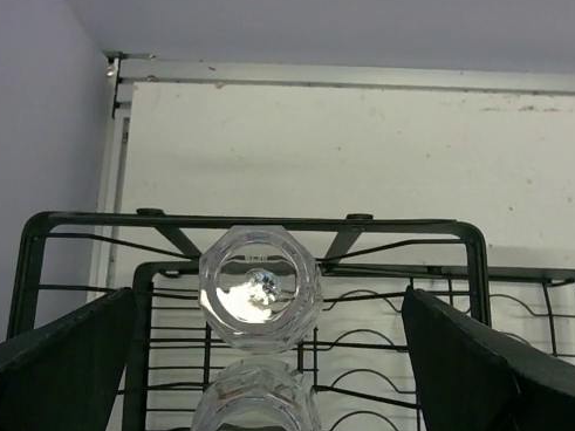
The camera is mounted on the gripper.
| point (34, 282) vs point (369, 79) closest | point (34, 282) |
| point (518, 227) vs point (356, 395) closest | point (356, 395) |
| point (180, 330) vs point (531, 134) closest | point (180, 330) |
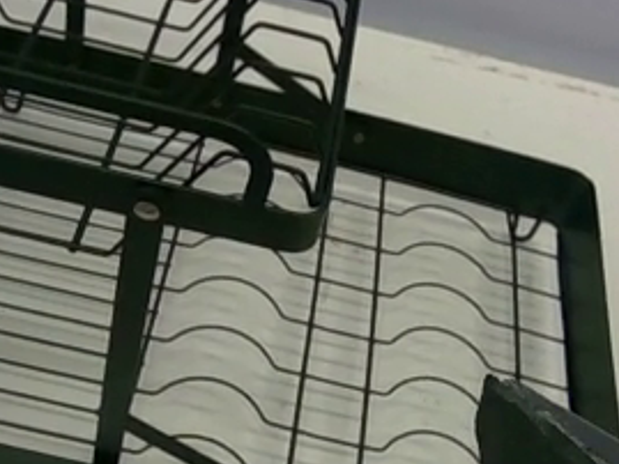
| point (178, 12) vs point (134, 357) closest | point (134, 357) |
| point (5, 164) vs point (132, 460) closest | point (5, 164) |
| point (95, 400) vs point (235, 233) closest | point (235, 233) |
